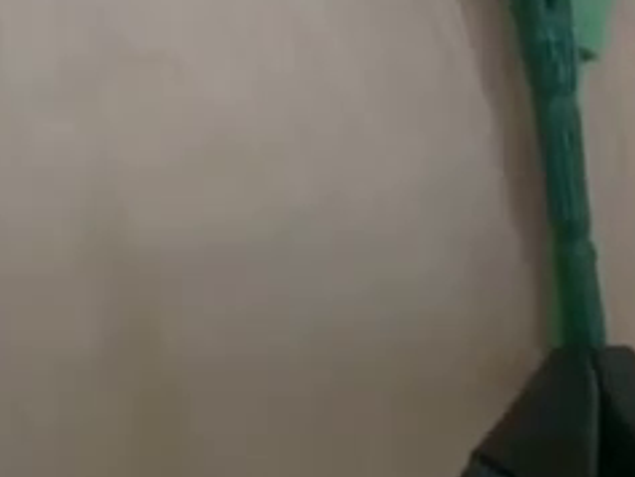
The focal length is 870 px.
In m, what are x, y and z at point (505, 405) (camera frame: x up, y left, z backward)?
(-0.022, -0.024, -0.110)

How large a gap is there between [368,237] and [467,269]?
0.044ft

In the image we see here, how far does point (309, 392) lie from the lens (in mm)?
108

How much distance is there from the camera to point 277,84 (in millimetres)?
109

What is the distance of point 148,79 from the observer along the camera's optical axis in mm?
108

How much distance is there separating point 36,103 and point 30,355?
0.028 m

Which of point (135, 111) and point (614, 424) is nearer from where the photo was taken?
point (614, 424)

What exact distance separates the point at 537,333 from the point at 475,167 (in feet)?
0.076

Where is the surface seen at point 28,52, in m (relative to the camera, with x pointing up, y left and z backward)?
(0.021, 0.032, -0.107)

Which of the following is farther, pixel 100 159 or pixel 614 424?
pixel 100 159

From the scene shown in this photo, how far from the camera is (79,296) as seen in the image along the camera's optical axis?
4.19 inches

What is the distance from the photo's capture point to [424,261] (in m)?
0.109

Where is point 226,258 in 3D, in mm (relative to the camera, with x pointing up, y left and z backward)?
(-2, 10, -108)

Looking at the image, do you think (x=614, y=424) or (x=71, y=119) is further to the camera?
(x=71, y=119)

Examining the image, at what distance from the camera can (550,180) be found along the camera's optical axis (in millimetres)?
108

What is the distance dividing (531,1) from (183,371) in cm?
6.2

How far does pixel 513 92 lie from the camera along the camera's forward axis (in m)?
0.110

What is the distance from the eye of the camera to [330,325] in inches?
4.27

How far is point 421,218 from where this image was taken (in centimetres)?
11.0
